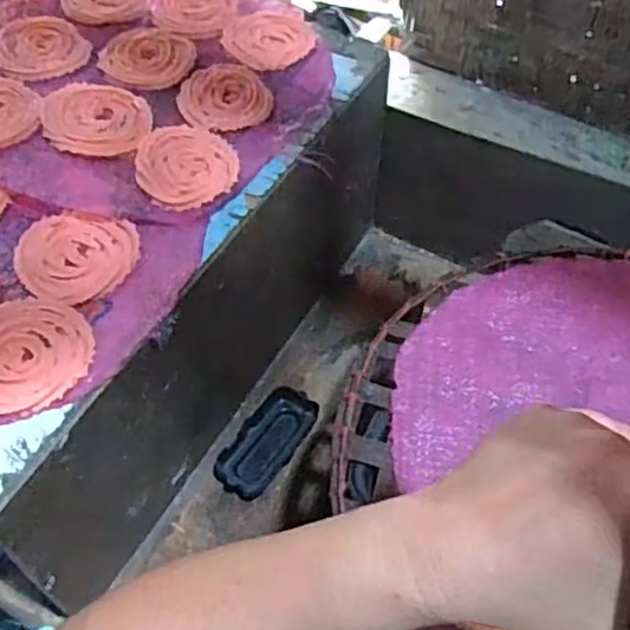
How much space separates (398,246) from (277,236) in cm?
27.1

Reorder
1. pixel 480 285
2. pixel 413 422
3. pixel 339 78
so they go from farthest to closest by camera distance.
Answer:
pixel 339 78, pixel 480 285, pixel 413 422

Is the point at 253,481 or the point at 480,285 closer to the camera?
the point at 480,285

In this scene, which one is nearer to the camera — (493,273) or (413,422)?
(413,422)

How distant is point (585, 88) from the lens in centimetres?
80.0

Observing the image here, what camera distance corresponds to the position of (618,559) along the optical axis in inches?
9.26

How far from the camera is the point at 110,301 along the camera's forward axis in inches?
19.21

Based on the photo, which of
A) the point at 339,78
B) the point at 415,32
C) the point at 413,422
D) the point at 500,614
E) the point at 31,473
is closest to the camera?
the point at 500,614

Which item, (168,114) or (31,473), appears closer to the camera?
(31,473)

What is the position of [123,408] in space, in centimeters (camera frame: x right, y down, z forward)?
(-13.1, 6.4, 48.8)

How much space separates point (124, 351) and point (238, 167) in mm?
185

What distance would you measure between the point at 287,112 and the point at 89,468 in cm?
33.3

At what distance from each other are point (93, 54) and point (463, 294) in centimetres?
38.9

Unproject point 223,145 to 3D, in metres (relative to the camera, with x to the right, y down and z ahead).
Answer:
(-0.074, -0.138, 0.579)

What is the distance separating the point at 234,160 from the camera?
1.874 feet

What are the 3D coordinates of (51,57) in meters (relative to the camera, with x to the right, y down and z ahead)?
(-0.232, -0.227, 0.618)

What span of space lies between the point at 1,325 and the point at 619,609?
1.295 ft

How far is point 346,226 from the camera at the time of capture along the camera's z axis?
0.765 metres

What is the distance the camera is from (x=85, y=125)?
563 mm

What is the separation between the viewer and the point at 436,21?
85.2 cm

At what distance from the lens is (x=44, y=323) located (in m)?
0.470

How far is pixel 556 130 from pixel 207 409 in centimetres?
51.0

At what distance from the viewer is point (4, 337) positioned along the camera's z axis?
46.4 cm
